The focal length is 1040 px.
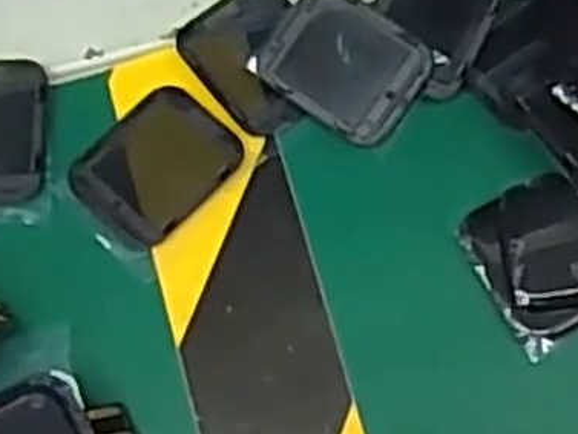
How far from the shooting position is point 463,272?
0.261 meters

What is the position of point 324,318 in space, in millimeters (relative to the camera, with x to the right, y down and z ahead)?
(9, 26, 264)

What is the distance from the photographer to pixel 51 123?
29.2 cm

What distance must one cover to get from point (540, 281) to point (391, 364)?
0.042 meters

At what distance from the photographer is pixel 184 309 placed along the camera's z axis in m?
0.271

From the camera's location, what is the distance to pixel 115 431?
257mm

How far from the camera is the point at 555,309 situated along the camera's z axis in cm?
25.1

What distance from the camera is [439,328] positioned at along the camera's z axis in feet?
0.847

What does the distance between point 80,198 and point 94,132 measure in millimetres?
19

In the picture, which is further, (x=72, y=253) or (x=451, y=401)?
(x=72, y=253)

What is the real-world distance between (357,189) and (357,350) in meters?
0.043

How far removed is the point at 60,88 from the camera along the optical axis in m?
0.294

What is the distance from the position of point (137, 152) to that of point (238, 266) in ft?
0.137

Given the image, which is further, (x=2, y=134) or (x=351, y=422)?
(x=2, y=134)

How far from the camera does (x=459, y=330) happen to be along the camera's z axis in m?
0.257

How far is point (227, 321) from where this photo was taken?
26.9 centimetres

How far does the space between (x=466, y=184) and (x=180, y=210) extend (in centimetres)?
7.5

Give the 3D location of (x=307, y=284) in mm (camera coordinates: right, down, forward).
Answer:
(5, 17, 268)

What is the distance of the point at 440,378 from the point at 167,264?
7.6cm

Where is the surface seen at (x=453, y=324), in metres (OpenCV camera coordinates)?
(0.041, 0.027, 0.258)
